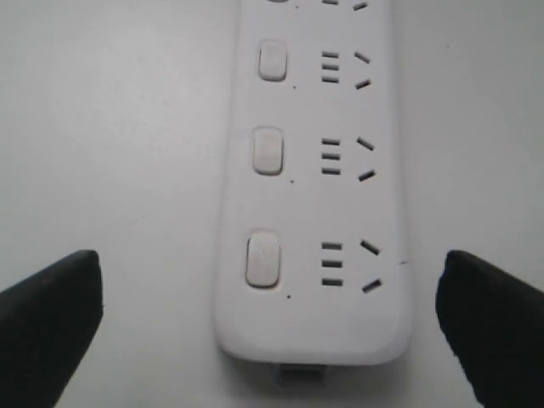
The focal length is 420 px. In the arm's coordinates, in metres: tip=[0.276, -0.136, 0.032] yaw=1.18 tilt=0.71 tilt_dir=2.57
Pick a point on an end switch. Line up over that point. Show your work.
End switch: at (262, 259)
Spot straight below the gripper: (264, 301)
Offset right in the picture ≈ 0.000 m
Offset up in the picture ≈ 0.014 m
Picture right, in the arm's axes = (cos(yaw), sin(yaw)) = (cos(1.18), sin(1.18)) = (0.381, 0.925)
Picture up, in the arm's axes = (-sin(yaw), cos(yaw)) = (-0.925, 0.381)
Move = offset right × picture right + offset up × picture up = 0.000 × (0.381, 0.925) + 0.014 × (-0.925, 0.381) = (-0.013, 0.005) m
Target = tip + move = (0.276, -0.136) + (-0.013, 0.005) = (0.263, -0.131) m
Length of the move = √((-0.013)² + 0.005²) = 0.014 m
Lined up before the move (within 0.02 m)? 0.014 < 0.02, so yes
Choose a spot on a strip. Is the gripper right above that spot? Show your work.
Strip: at (314, 213)
Spot straight below the gripper: (264, 301)
Offset right in the picture ≈ 0.019 m
Offset up in the picture ≈ 0.032 m
Picture right, in the arm's axes = (cos(yaw), sin(yaw)) = (cos(1.18), sin(1.18)) = (0.381, 0.925)
Picture up, in the arm's axes = (-sin(yaw), cos(yaw)) = (-0.925, 0.381)
Move = offset right × picture right + offset up × picture up = 0.019 × (0.381, 0.925) + 0.032 × (-0.925, 0.381) = (-0.022, 0.030) m
Target = tip + move = (0.276, -0.136) + (-0.022, 0.030) = (0.254, -0.106) m
Length of the move = √((-0.022)² + 0.030²) = 0.037 m
Lined up (within 0.02 m)? 0.037 ≥ 0.02, so no
